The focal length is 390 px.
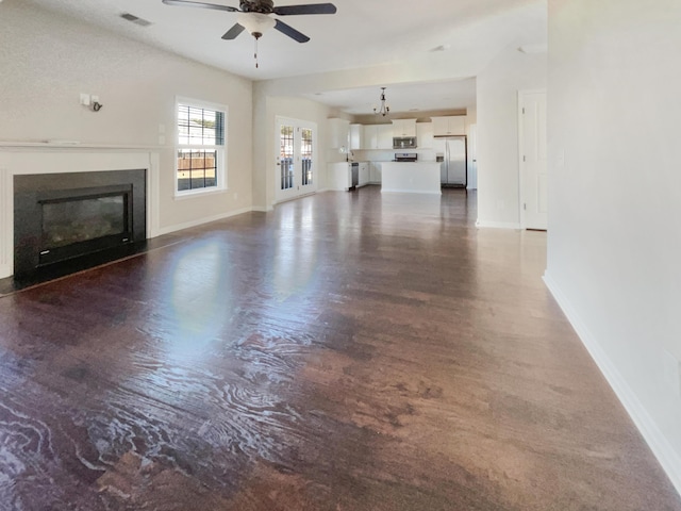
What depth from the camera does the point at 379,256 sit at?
14.3 feet

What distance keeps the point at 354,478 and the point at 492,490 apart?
442 mm

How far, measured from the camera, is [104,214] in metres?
4.74

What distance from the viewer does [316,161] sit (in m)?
11.3

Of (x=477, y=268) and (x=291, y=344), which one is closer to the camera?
(x=291, y=344)

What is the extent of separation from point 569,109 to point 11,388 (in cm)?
355

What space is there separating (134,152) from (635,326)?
5.33 meters

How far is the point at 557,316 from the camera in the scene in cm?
266

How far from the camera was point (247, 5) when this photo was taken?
10.2 ft

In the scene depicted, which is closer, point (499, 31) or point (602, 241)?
point (602, 241)

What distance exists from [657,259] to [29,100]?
5050mm

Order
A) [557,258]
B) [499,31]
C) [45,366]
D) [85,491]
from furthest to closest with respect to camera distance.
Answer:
[499,31] → [557,258] → [45,366] → [85,491]

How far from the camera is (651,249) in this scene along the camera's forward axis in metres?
1.48

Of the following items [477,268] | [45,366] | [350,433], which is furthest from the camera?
[477,268]

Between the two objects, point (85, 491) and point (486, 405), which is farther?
point (486, 405)

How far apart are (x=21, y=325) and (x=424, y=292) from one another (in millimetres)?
2839

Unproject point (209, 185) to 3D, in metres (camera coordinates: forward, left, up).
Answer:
(6.84, 2.32, 1.23)

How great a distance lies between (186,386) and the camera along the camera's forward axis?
184 centimetres

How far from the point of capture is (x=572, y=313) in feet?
8.38

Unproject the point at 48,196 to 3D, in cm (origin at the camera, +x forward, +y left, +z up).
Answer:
(397, 299, 60)

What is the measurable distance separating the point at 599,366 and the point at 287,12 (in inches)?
127

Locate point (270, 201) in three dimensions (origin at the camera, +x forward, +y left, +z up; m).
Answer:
(8.03, 1.44, 1.11)

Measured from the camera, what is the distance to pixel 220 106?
668cm
